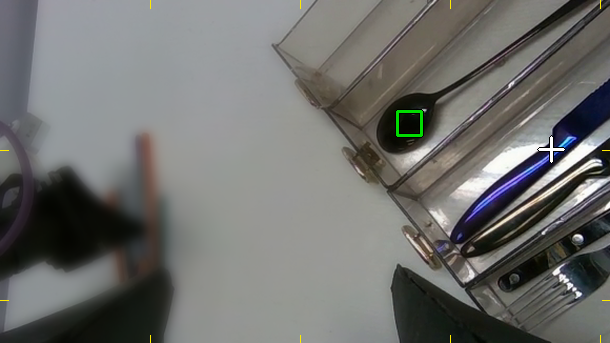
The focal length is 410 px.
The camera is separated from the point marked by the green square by 32 cm.
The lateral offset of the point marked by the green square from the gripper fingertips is 9 cm right.
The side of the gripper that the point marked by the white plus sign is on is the right.
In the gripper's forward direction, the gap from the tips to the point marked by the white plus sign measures 14 cm.
